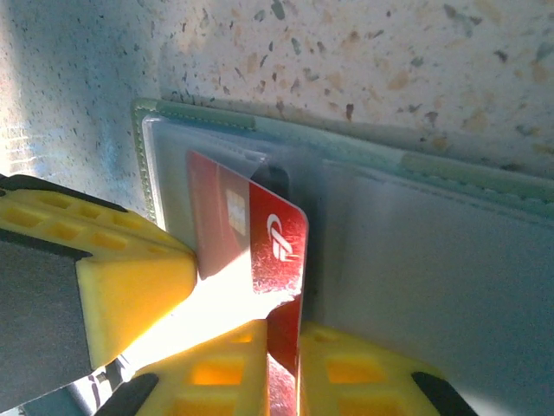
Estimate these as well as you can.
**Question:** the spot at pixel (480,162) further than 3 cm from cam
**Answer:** Yes

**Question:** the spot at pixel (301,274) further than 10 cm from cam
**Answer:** No

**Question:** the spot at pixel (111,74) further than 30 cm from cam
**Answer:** No

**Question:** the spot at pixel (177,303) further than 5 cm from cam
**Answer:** Yes

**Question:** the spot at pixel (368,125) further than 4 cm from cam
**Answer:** Yes

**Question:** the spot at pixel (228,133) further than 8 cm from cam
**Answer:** Yes

